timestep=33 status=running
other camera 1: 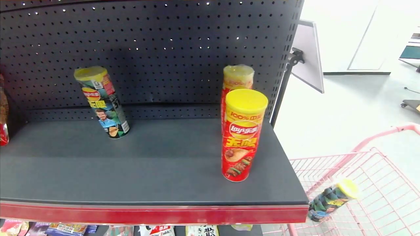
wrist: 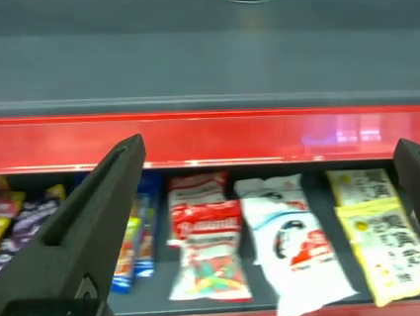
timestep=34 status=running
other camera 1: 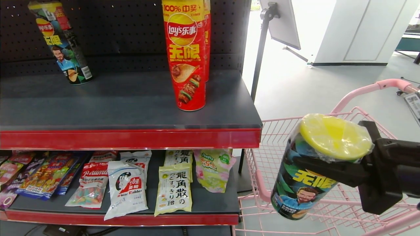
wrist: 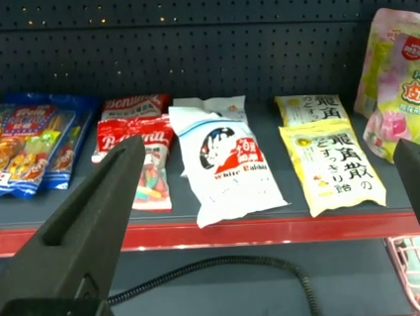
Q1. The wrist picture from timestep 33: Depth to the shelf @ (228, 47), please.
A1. The shelf @ (228, 47) sits about 11.1 in away.

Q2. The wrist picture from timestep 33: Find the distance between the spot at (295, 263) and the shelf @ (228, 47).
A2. I'd say 14.0 in.

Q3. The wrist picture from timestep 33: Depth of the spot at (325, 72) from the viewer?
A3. 9.5 in from the camera.

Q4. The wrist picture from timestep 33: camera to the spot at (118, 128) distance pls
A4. The spot at (118, 128) sits about 8.9 in away.

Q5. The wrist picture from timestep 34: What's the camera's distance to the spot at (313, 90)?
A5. About 24.1 in.

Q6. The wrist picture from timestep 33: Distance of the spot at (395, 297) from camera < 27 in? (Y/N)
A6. Y

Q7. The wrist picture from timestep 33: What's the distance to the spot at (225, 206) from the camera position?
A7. Somewhere near 22.8 in.

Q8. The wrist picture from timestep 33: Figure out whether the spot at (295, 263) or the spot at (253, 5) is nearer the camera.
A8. That's the spot at (253, 5).

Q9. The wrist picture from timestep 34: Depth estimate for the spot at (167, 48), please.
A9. Its depth is about 22.4 in.

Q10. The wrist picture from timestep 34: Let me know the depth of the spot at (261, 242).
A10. It's about 17.5 in away.

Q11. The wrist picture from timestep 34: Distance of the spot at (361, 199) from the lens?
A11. 16.9 in or so.

